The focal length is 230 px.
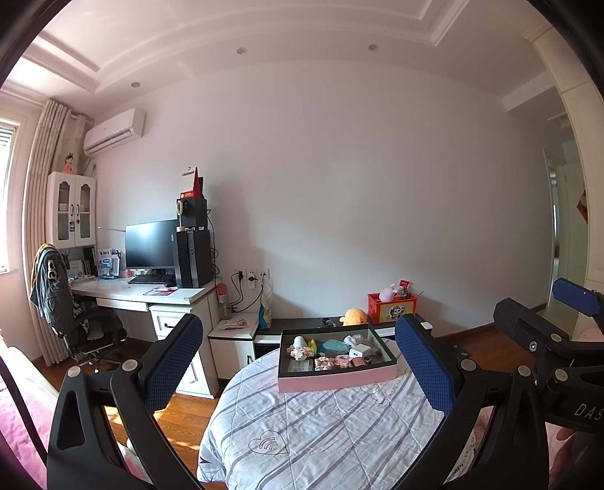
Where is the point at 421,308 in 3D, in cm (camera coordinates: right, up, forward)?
(100.2, -48.8, 163.6)

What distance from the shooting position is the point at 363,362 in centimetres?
48.7

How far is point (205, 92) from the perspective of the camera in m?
1.564

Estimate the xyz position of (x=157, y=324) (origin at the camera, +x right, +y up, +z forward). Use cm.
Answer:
(-81.4, -44.6, 113.4)

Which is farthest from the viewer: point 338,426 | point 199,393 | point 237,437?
point 199,393

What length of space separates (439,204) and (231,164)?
1656mm

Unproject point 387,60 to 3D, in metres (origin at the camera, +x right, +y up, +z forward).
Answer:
(0.801, 1.669, 1.445)

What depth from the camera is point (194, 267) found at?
1322mm

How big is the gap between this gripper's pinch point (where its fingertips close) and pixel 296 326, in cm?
146.8

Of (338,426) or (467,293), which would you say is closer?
(338,426)

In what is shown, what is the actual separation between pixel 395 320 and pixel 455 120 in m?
1.861

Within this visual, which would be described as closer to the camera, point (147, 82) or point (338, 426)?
point (338, 426)

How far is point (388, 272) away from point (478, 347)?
1134 millimetres

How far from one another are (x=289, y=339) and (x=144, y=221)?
5.509 ft

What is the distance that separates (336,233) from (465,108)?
6.149ft

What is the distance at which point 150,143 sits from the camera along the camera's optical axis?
160.5 centimetres

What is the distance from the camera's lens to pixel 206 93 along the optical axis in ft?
5.136

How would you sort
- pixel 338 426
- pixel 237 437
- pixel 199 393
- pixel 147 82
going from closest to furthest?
1. pixel 237 437
2. pixel 338 426
3. pixel 199 393
4. pixel 147 82

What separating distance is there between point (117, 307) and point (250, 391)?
125.4 centimetres

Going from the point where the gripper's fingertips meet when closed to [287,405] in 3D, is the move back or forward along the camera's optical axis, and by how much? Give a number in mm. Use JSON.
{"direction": "forward", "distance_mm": 267}

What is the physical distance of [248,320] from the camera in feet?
4.882

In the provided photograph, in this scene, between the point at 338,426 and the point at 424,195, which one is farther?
the point at 424,195

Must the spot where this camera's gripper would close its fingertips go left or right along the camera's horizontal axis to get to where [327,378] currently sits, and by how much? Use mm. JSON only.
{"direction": "right", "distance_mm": 65}

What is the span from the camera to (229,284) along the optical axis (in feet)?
5.364

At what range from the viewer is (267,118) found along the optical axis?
1.579m

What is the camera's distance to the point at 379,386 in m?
0.433

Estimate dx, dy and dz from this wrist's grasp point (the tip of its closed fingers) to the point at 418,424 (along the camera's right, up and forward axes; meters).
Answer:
(0.221, -0.287, 0.156)
